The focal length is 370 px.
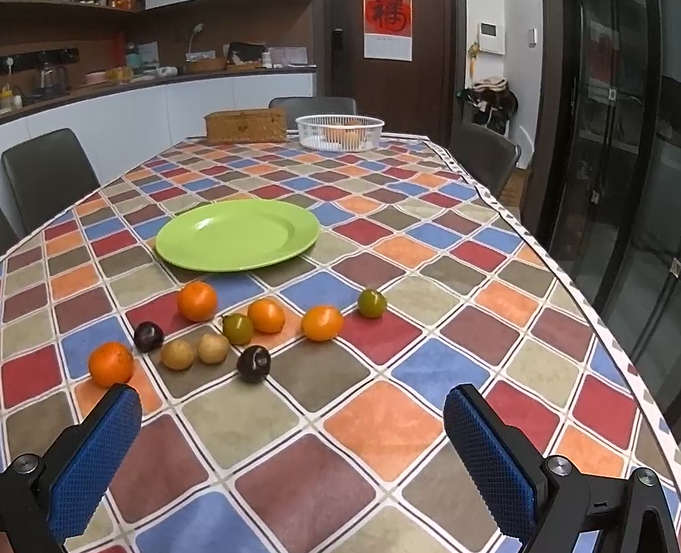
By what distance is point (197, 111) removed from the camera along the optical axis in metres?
1.94

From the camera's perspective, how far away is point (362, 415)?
0.845ft

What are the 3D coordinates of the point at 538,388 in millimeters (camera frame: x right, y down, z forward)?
(176, 96, 281)

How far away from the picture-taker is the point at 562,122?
1.59 metres

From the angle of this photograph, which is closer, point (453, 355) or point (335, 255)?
point (453, 355)

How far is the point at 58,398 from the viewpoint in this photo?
0.759 ft

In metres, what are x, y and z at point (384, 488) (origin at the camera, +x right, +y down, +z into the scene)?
(0.032, 0.134, 0.206)

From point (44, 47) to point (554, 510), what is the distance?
2215 millimetres

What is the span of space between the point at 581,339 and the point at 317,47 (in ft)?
7.53

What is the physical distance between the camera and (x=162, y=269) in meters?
0.42

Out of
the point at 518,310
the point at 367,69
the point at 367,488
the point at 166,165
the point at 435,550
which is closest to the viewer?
the point at 435,550

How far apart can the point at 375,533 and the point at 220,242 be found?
0.40 m

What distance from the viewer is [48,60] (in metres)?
1.19

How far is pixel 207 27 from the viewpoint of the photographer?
1883mm

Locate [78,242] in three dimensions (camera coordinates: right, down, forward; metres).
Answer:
(-0.413, -0.055, 0.479)

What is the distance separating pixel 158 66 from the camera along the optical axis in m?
1.99

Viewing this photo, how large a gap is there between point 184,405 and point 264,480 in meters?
0.09

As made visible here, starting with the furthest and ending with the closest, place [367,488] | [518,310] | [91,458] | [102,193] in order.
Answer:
[102,193], [518,310], [367,488], [91,458]

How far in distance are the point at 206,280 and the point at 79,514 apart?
359mm

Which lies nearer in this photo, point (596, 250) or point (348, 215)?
point (348, 215)

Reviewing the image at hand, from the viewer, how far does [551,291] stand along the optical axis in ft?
1.36

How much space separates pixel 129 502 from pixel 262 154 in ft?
2.96
